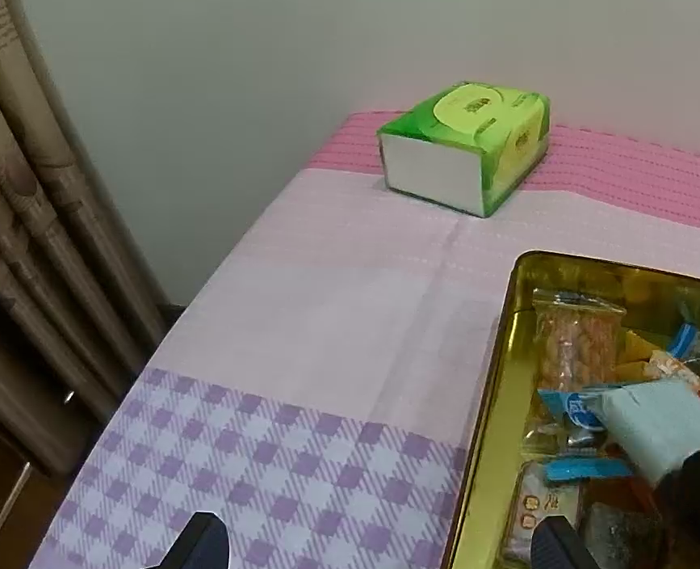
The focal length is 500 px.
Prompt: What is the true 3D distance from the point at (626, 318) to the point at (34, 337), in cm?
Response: 84.7

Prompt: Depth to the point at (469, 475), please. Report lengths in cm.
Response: 17.5

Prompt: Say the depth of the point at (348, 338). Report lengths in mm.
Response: 303

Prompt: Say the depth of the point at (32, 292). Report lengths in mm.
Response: 729

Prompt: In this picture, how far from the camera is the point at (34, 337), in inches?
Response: 28.7

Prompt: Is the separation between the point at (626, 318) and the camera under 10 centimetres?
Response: No

